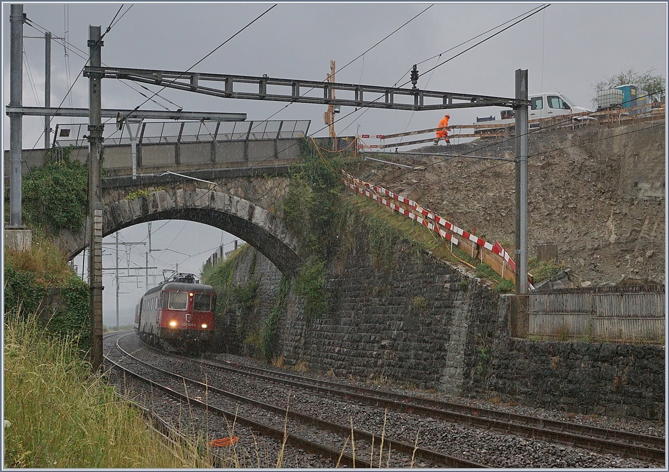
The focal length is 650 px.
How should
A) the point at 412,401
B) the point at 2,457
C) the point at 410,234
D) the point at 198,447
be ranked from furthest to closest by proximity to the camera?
the point at 410,234
the point at 412,401
the point at 198,447
the point at 2,457

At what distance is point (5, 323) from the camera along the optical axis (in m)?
11.4

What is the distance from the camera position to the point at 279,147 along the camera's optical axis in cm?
2414

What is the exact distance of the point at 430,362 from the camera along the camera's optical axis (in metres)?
16.0

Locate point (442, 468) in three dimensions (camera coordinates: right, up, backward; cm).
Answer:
(132, -283, -788)

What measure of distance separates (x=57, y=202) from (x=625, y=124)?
67.7 ft

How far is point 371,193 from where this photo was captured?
2202 centimetres

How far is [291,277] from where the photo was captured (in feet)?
85.3

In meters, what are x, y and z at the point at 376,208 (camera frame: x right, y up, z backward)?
(1.36, 0.89, -21.19)

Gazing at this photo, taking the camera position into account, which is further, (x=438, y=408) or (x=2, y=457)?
(x=438, y=408)

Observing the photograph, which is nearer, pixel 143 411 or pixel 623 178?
pixel 143 411

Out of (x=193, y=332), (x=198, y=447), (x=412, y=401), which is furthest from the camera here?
(x=193, y=332)

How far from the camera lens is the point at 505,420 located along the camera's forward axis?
35.8 feet

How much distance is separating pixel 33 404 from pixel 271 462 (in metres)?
2.98

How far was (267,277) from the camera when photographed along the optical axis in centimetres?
3028

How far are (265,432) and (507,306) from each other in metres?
6.37

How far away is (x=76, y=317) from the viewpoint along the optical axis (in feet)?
54.4

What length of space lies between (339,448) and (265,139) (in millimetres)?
16268

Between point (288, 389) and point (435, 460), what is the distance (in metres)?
8.29

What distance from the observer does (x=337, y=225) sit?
2259 centimetres

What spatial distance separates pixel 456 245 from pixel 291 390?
563 cm

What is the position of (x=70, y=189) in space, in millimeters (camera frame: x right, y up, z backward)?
(-8185, 1443, -20047)
